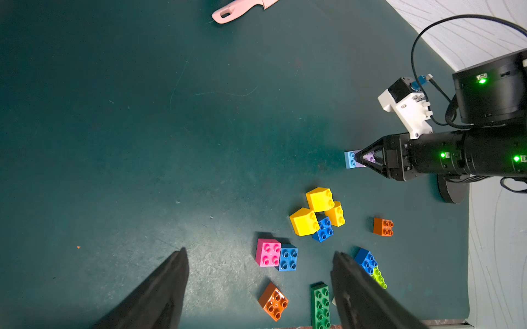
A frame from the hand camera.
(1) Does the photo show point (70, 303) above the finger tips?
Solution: No.
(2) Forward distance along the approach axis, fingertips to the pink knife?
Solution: 11.0 inches from the fingertips.
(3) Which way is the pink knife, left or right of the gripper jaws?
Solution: Pretty sure it's left.
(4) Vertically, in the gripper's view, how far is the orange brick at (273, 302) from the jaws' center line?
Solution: Shift 8.1 inches down to line up.
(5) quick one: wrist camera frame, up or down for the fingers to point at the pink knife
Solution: Should be up.
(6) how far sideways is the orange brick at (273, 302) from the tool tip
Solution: That's 0.7 inches to the right.
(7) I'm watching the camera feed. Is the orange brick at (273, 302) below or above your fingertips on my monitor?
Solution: The orange brick at (273, 302) appears below the fingertips in the shot.
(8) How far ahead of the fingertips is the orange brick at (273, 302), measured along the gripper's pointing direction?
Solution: 3.6 inches or so.
